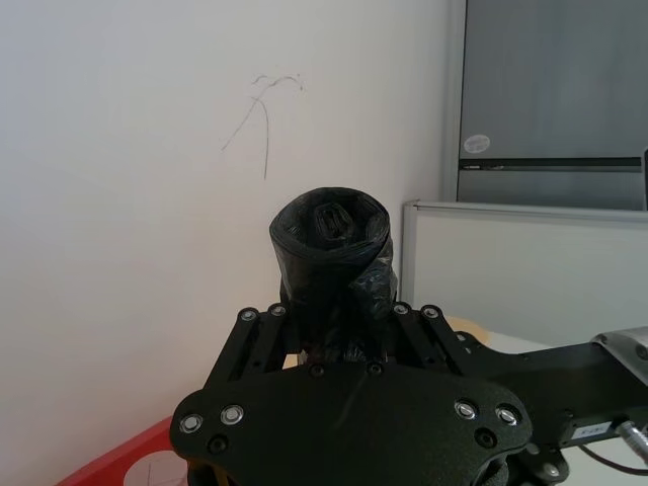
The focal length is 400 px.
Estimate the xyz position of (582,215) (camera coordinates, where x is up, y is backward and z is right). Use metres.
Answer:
(0.058, -0.790, 0.520)

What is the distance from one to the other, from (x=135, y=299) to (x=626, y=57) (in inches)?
47.15

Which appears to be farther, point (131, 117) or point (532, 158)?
point (532, 158)

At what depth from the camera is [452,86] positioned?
3.708 ft

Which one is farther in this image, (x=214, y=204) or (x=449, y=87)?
(x=449, y=87)

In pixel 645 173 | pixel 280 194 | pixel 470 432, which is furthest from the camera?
pixel 645 173

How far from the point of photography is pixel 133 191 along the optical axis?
1.277ft

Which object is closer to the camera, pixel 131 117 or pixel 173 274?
pixel 131 117

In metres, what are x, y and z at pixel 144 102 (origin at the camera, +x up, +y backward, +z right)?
(0.134, -0.376, -0.170)

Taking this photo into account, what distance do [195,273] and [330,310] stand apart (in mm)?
358

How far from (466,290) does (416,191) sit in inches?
10.97

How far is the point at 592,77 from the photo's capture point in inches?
39.25

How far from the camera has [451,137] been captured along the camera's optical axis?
119.1cm

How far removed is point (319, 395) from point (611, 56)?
1226 millimetres

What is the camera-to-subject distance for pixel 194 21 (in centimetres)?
39.8

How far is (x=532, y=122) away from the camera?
107.9 centimetres

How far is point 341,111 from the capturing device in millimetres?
661

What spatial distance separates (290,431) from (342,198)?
8.6cm

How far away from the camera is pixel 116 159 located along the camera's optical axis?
14.47 inches

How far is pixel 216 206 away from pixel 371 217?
360 mm

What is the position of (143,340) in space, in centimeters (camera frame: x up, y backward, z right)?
(-10.4, -42.8, -19.4)

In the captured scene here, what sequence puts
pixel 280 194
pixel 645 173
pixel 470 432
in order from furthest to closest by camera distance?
1. pixel 645 173
2. pixel 280 194
3. pixel 470 432

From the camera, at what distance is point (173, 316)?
45.8 cm
